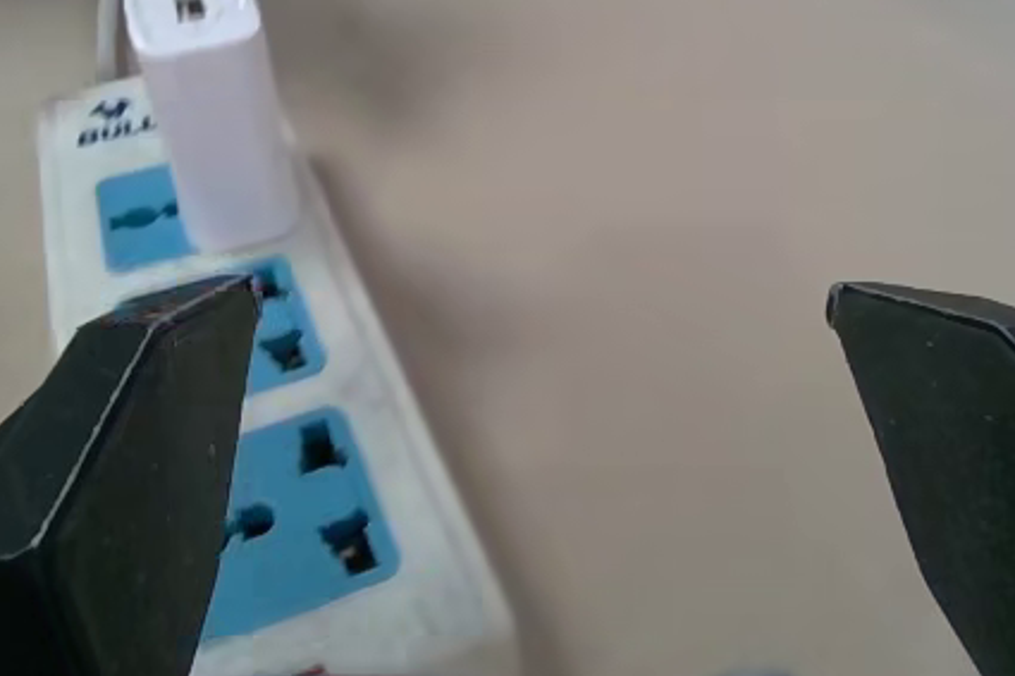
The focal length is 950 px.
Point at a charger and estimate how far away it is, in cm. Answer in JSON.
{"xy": [206, 108], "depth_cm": 17.9}
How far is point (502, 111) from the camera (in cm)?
27.4
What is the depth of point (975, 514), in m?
0.08
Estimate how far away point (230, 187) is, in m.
0.19
